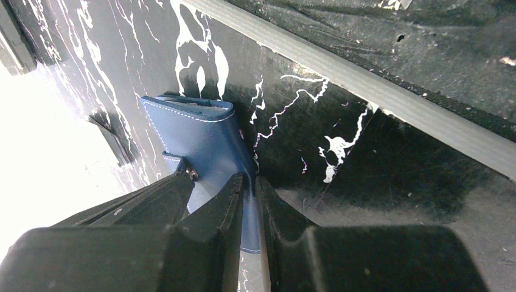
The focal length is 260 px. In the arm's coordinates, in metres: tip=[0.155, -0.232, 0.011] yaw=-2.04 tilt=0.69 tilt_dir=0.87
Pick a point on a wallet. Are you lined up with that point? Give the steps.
Wallet: at (194, 123)
Going straight down, the gripper lands at: (254, 175)
Error right in the picture ≈ -0.025 m
Error up in the picture ≈ 0.036 m
Picture right, in the arm's axes = (cos(yaw), sin(yaw)) = (cos(-2.04), sin(-2.04)) = (-0.452, -0.892)
Picture up, in the arm's axes = (-sin(yaw), cos(yaw)) = (0.892, -0.452)
Move = error right × picture right + error up × picture up = -0.025 × (-0.452, -0.892) + 0.036 × (0.892, -0.452) = (0.043, 0.006) m
New position = tip + move = (0.155, -0.232) + (0.043, 0.006) = (0.198, -0.226) m
Distance to move = √(0.043² + 0.006²) = 0.043 m
Lined up (within 0.02 m)? 0.043 ≥ 0.02, so no
